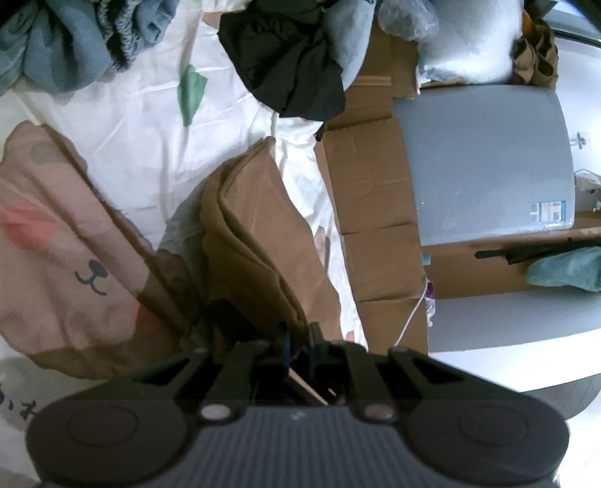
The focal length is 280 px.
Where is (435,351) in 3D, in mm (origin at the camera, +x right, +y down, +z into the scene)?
(425, 276, 742)

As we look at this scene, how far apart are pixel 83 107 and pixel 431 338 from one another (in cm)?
96.7

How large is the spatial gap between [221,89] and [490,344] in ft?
3.043

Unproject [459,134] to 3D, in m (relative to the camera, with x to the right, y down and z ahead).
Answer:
(0.425, -0.335, 0.578)

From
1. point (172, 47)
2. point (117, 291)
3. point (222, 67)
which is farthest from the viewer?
point (222, 67)

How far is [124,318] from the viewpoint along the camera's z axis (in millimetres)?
166

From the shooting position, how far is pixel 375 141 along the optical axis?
0.649m

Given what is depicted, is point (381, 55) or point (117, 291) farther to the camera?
point (381, 55)

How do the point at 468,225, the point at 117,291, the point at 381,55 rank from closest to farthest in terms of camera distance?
the point at 117,291 → the point at 381,55 → the point at 468,225

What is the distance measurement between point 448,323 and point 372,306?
1.078ft

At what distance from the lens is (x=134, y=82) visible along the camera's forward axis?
0.172 meters

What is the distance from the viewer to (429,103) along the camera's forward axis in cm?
57.8

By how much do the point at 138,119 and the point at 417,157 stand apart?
657 mm

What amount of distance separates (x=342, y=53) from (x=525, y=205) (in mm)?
617

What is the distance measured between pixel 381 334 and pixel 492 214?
47.3 cm

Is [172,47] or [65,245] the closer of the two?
[65,245]

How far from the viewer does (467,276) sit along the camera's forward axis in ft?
2.960

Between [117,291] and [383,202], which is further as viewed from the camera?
[383,202]

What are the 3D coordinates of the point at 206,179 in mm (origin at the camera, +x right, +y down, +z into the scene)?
(-93, -84, 263)

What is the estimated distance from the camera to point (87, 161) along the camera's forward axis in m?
0.145

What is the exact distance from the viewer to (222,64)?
271 mm

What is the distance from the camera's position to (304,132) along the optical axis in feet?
1.508

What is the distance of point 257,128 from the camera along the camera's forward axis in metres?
0.346
